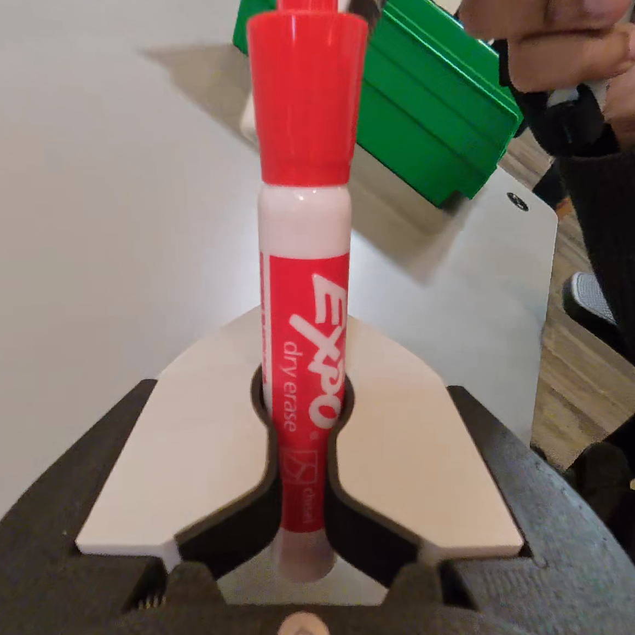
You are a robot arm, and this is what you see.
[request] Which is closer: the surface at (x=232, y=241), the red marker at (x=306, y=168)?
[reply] the red marker at (x=306, y=168)
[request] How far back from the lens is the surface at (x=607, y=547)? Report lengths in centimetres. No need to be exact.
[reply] 6 cm
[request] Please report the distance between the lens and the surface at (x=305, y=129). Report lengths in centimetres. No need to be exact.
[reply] 6 cm
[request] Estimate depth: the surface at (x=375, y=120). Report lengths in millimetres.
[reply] 425 mm
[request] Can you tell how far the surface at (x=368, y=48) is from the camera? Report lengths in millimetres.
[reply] 394 mm
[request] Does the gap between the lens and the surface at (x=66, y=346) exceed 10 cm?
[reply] yes
